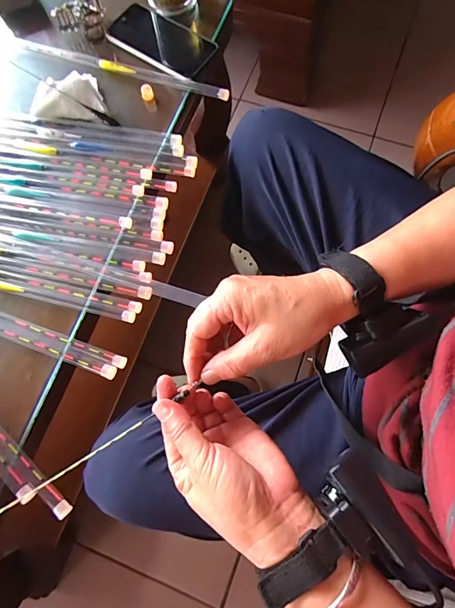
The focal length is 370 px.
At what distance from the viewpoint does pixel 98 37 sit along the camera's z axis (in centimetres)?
56.5

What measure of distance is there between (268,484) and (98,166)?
1.476ft

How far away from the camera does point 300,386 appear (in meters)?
0.44

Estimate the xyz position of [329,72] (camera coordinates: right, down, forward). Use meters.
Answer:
(0.323, -0.732, 1.160)

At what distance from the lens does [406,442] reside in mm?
302

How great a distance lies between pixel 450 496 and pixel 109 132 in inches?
21.45

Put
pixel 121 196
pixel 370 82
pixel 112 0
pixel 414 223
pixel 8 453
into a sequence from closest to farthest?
pixel 414 223
pixel 8 453
pixel 121 196
pixel 112 0
pixel 370 82

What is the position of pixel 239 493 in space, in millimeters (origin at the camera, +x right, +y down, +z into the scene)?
(8, 128, 248)

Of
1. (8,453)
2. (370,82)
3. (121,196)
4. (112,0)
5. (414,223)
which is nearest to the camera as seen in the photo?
(414,223)

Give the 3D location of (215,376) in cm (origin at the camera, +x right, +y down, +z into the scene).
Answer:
(-1.0, 5.7, 29.2)

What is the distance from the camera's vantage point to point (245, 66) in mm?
1027

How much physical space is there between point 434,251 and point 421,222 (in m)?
0.03

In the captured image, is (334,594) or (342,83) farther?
(342,83)

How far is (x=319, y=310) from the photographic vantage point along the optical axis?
0.27 metres

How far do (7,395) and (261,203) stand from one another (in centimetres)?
39.8

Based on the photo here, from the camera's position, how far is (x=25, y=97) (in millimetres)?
533

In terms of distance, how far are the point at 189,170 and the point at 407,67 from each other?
42.35 inches

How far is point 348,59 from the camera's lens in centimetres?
113.1

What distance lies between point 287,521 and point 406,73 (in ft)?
4.55

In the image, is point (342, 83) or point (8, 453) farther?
point (342, 83)

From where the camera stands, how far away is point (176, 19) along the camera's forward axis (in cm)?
58.6

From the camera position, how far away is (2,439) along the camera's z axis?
1.348ft

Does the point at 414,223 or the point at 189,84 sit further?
the point at 189,84
